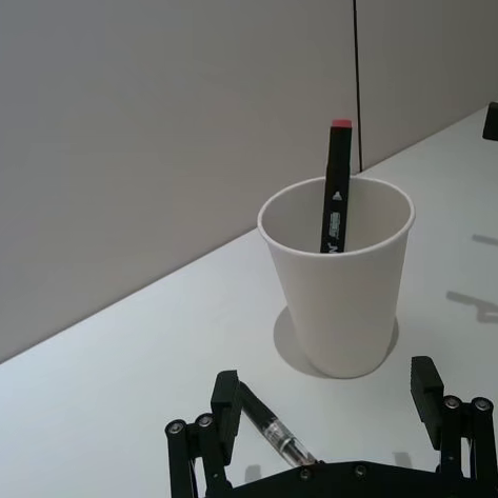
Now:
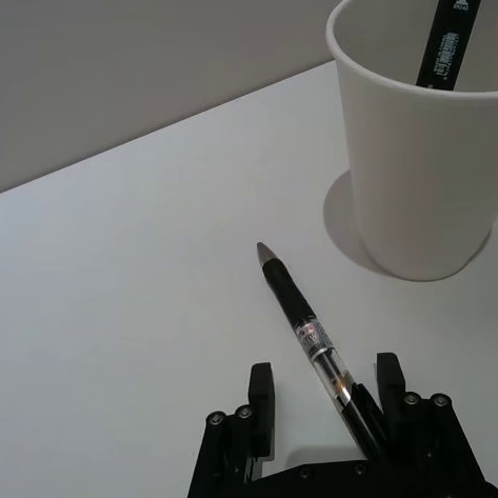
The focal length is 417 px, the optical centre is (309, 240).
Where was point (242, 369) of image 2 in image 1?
hidden
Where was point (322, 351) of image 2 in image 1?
[287, 441]
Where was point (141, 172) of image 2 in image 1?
[123, 328]
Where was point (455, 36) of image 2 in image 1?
[337, 213]
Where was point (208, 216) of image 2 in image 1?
[184, 355]
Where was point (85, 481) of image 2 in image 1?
out of view
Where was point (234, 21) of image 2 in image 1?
[189, 207]
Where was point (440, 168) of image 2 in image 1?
[340, 294]
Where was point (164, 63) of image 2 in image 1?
[137, 243]
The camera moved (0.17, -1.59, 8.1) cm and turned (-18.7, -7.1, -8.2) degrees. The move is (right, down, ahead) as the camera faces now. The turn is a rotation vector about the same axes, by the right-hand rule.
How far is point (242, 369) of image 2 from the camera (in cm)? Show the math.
In image 1: hidden, so can't triangulate
Depth ~ 18.5 cm
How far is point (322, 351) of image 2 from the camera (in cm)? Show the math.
In image 1: (287, 441)
Lens distortion: small
Corrected for the turn = (287, 441) rotated by (18.7, 7.1, 8.2) degrees = (322, 290)
Disparity in y = 290 - 351 = -61 px
Pixels from centre = 290 - 240 = 50 px
Depth = (focal length * move down - pixels from centre * move ahead) / disparity = (417 * (-1.59) - 50 * 8.1) / (-61) = (-663.03 - 405) / (-61) = -1068.03 / (-61) = 17.5 cm
